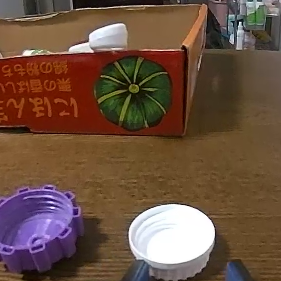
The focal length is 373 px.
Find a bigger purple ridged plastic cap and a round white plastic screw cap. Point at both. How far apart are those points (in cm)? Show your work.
Bigger purple ridged plastic cap: at (32, 229), depth ≈ 19.4 cm
Round white plastic screw cap: at (171, 239), depth ≈ 16.4 cm
Offset in the image plane ≈ 8.0 cm
Depth offset = 19.4 - 16.4 = 3.0 cm
Straight-line distance = √(offset in the image plane² + depth offset²) = √(8.0² + 3.0²) = 8.5 cm
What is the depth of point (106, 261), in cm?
18.2
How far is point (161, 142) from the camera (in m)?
0.281
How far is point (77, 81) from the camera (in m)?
0.262
